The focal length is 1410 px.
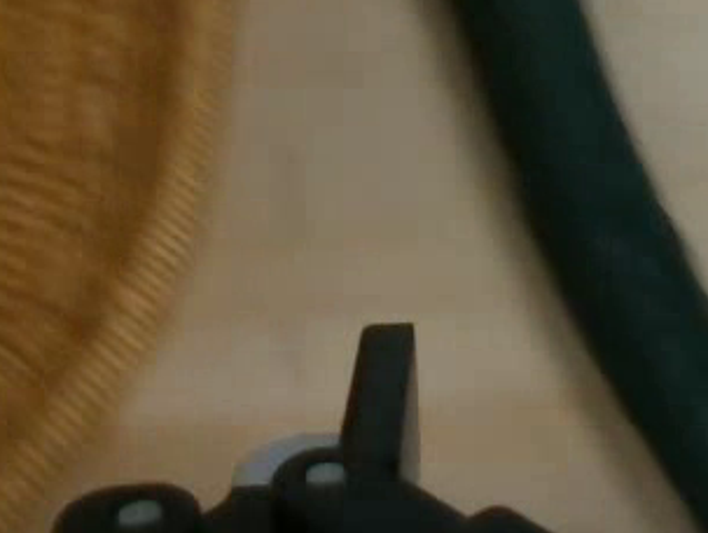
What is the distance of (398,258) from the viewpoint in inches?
14.10

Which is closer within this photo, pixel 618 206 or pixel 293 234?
pixel 618 206

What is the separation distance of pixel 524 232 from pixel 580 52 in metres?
0.049

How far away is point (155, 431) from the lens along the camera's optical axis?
0.352 metres

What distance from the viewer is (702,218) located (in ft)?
1.160

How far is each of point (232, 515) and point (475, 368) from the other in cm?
21.1

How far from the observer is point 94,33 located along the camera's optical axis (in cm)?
37.8

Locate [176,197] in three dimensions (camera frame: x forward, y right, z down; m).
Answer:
(0.313, -0.038, -0.015)

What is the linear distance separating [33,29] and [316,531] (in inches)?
10.93

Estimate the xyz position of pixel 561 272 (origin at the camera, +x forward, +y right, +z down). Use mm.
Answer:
(331, 49, 2)

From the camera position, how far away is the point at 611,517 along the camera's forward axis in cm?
33.5

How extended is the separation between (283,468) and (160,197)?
0.181 metres

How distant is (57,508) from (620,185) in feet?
0.505

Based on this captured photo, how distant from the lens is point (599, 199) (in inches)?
12.88

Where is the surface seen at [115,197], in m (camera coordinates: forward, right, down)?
(0.365, -0.060, -0.018)

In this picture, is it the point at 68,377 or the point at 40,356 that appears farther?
the point at 40,356

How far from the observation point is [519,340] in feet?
1.146

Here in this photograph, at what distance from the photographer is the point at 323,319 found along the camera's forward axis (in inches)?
14.00

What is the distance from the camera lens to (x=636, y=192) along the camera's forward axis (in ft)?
1.080

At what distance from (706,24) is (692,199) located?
50 mm
